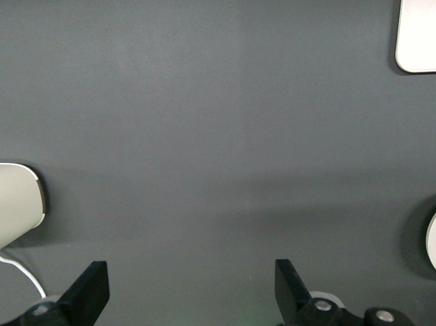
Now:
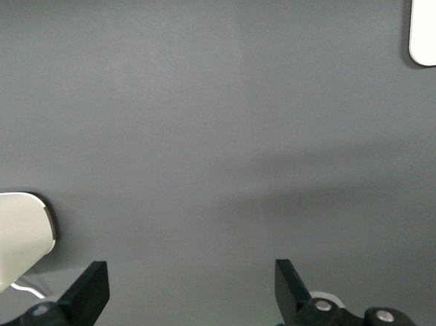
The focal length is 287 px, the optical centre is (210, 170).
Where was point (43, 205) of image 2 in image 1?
[37, 178]
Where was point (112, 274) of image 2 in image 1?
[98, 252]
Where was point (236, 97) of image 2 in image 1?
[233, 87]
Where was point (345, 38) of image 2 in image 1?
[338, 41]
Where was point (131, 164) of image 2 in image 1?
[126, 144]
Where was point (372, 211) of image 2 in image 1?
[354, 207]
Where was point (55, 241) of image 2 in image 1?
[44, 215]
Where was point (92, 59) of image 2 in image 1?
[98, 39]
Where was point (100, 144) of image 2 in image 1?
[98, 123]
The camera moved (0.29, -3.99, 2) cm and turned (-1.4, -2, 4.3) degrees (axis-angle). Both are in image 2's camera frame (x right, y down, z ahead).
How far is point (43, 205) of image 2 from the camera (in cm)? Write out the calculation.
Same point in image 1: (37, 178)
Lens distortion: small
Corrected for the turn = (37, 178) rotated by (1.4, 2, -4.3) degrees = (51, 183)
Disparity in y = 183 − 205 = -22 px
Pixels from centre = 183 − 170 = 13 px
Depth = (focal length × move down − pixels from centre × move ahead) ÷ disparity = (287 × (-3.99) − 13 × 2) ÷ (-22) = (-1145.13 − 26) ÷ (-22) = -1171.13 ÷ (-22) = 53.2 cm
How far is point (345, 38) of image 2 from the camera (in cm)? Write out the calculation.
Same point in image 1: (338, 41)
Lens distortion: small
Corrected for the turn = (338, 41) rotated by (1.4, 2, -4.3) degrees = (341, 20)
Disparity in y = 20 − 38 = -18 px
Pixels from centre = 20 − 170 = -150 px
Depth = (focal length × move down − pixels from centre × move ahead) ÷ disparity = (287 × (-3.99) − (-150) × 2) ÷ (-18) = (-1145.13 − (-300)) ÷ (-18) = -845.13 ÷ (-18) = 47.0 cm
